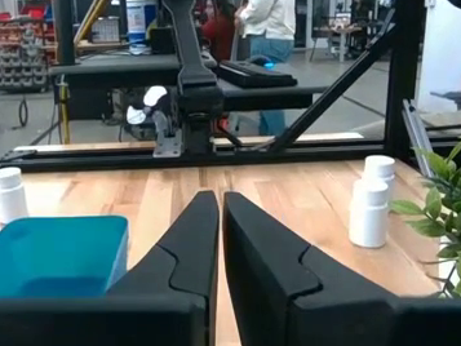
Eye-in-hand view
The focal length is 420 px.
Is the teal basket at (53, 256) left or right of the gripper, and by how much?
left: 0.151 m
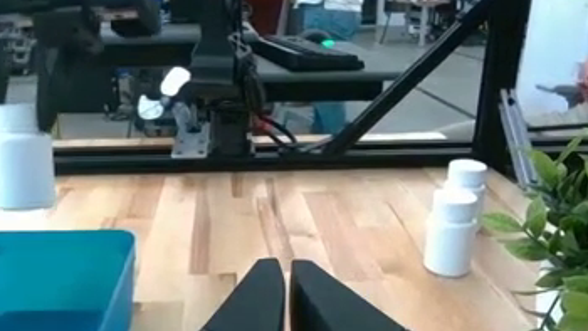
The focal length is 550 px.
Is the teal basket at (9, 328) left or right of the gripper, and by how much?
left: 0.194 m
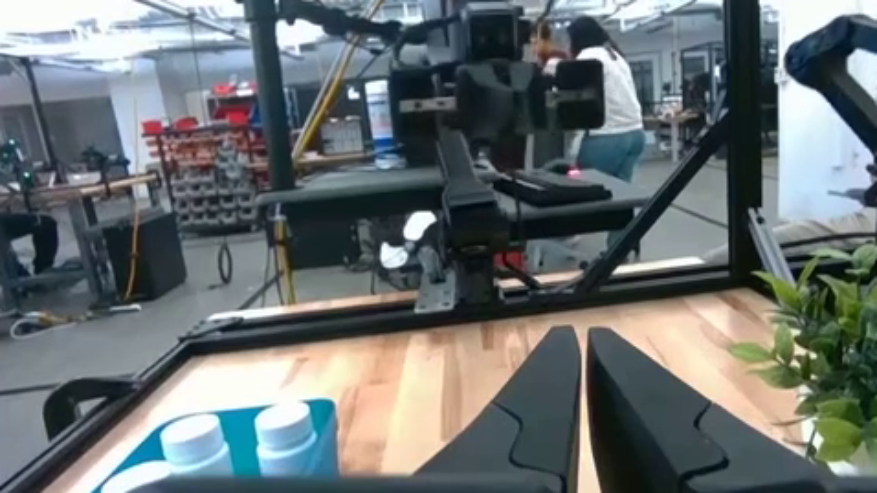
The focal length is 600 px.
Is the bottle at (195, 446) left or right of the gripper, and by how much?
left: 0.232 m
